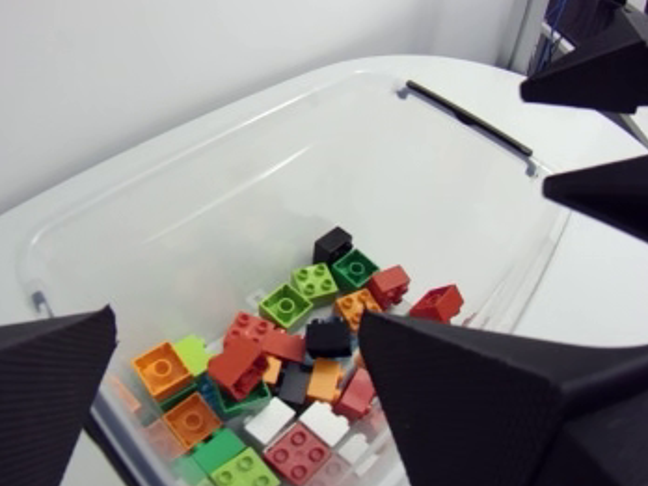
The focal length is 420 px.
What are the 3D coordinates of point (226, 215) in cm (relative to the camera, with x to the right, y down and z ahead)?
(-6.3, -1.8, 26.7)

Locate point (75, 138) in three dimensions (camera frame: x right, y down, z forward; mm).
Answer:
(-289, -122, 423)

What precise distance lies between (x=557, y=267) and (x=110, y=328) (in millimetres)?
483

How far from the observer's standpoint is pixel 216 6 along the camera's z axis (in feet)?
1.51

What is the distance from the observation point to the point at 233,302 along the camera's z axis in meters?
0.33

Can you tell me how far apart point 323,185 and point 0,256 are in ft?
1.11

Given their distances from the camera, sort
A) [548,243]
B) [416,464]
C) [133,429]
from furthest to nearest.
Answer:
[548,243], [133,429], [416,464]

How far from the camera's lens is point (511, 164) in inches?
10.55

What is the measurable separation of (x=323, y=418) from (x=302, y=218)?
156mm

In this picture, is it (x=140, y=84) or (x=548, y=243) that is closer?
(x=548, y=243)

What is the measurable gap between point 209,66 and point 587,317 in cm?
56.6

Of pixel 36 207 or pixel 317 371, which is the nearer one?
pixel 317 371

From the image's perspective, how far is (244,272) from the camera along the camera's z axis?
322 millimetres

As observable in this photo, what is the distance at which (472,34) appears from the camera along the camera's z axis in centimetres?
110.4

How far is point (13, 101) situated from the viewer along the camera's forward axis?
0.33 metres

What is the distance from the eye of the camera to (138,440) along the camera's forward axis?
0.13 meters

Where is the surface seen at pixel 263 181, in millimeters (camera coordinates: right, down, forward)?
(-40, -41, 277)

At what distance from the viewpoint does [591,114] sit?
74.1cm

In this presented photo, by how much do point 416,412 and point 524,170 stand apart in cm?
23.1

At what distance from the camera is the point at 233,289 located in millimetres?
323

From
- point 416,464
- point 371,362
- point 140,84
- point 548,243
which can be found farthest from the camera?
point 140,84

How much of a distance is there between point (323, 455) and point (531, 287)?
0.16 m

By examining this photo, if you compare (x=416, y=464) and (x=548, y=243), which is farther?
(x=548, y=243)
